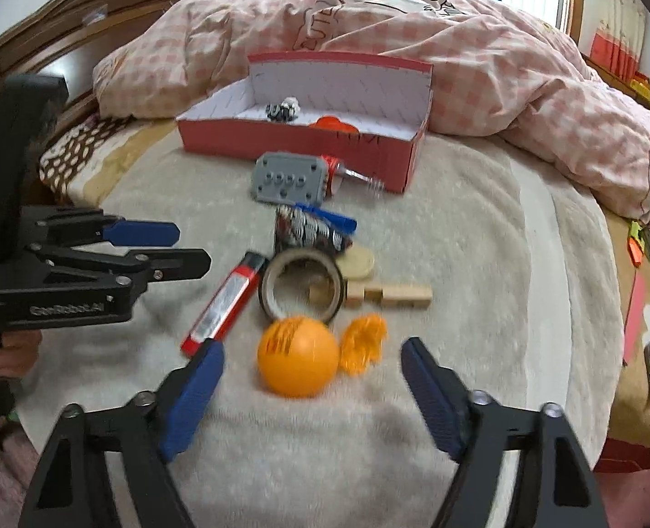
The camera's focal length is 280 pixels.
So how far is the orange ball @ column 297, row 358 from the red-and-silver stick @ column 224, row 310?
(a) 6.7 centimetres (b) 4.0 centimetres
a
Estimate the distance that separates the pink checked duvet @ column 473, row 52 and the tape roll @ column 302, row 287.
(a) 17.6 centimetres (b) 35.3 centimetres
b
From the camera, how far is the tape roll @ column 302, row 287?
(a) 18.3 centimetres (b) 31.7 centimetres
a
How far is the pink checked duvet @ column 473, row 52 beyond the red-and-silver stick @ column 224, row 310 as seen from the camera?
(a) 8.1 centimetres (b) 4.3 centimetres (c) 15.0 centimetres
a
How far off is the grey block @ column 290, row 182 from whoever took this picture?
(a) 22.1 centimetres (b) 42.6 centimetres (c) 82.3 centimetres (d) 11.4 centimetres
a
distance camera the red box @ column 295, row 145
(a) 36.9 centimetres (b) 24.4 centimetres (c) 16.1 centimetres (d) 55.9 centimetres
b
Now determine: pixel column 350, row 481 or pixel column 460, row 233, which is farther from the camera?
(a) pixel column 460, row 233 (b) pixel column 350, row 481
a
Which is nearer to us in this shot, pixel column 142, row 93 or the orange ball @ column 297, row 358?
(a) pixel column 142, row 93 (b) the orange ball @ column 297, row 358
b
